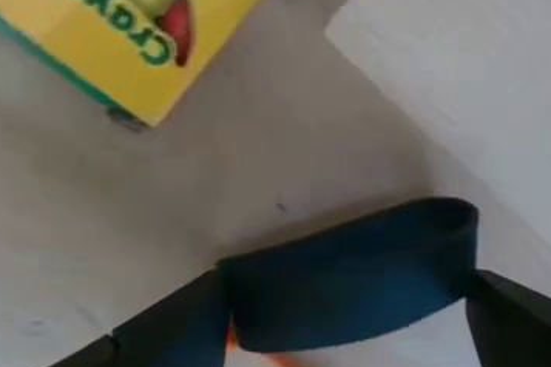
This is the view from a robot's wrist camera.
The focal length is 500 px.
Prompt: Could you tell me the side and height adjustment to line the gripper up with the yellow crayon box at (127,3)? Give it in millimeters. Format: JSON Count right and up as positive.
Response: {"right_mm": -38, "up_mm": 58}

Prompt: Distance of the yellow crayon box from the lens? Give it in millimeters. Format: JSON
Response: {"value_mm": 75}

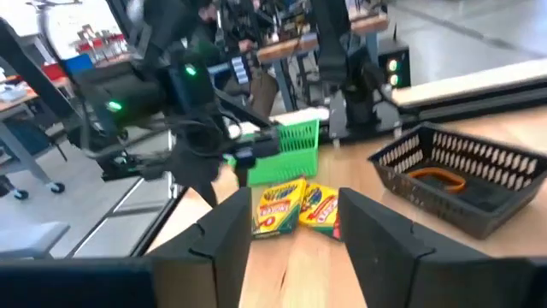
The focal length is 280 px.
Prompt: Could you tell me the side and height adjustment to line the gripper up with the yellow crayon box at (278,210)? Give it in millimeters. Format: JSON Count right and up as positive.
Response: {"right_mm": -3, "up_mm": -154}

Prompt: Distance of the yellow crayon box at (278,210) from the lens? Give it in millimeters. Format: JSON
Response: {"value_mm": 385}

